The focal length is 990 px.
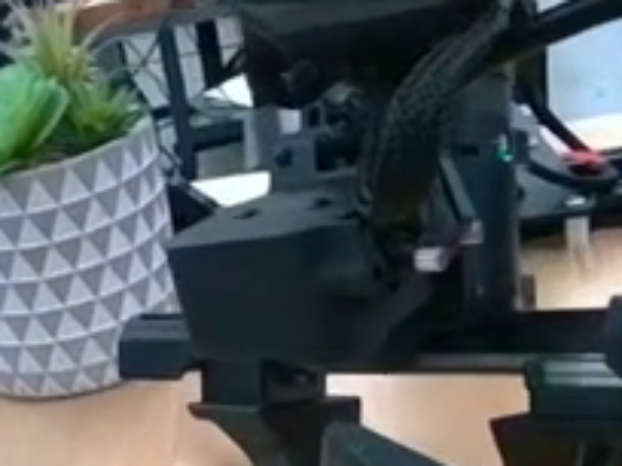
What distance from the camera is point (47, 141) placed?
48.4 centimetres

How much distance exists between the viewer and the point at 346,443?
10.5 cm

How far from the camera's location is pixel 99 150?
0.47 metres

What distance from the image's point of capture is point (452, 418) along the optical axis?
18.12 inches

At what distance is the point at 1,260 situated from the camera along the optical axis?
473 millimetres

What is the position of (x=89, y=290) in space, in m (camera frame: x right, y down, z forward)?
(-0.110, 0.028, 0.488)

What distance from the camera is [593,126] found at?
0.75 meters

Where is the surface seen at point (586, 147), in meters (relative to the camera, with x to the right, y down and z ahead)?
(0.155, -0.049, 0.652)

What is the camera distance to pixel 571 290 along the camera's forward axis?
0.56 meters

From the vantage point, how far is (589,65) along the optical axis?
3.64m

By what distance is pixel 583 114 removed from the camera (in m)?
3.17
